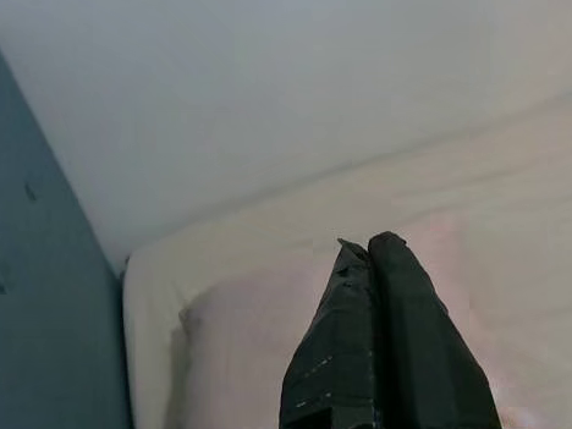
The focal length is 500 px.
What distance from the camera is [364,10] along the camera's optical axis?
0.898 metres

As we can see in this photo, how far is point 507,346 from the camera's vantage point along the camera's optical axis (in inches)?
23.39

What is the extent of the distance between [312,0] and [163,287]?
55.0 cm

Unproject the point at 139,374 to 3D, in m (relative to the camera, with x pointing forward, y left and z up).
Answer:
(0.692, 0.198, -0.217)

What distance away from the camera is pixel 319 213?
90.7 centimetres

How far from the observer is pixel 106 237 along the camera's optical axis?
2.994ft

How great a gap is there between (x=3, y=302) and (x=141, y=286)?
1.354ft

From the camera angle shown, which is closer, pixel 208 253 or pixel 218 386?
pixel 218 386

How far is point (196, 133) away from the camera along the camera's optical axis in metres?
0.890

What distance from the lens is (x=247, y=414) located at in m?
0.431

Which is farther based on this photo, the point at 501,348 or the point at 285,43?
the point at 285,43

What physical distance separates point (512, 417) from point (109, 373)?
48.8cm

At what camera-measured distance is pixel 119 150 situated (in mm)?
862

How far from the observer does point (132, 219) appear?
91.6 centimetres

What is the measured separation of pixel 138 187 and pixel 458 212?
0.558 meters

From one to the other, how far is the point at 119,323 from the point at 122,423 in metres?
0.206

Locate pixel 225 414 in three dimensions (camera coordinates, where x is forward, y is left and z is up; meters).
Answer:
(0.443, 0.053, -0.176)

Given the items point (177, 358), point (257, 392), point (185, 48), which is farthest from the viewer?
point (185, 48)

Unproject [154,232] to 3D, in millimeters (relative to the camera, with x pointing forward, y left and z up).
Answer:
(940, 242, -33)

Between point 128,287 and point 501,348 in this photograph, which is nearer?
point 501,348

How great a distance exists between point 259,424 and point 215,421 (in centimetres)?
4.8

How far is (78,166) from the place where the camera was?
85.1 centimetres

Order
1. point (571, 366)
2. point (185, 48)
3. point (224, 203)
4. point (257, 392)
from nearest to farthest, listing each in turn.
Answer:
point (257, 392) < point (571, 366) < point (185, 48) < point (224, 203)
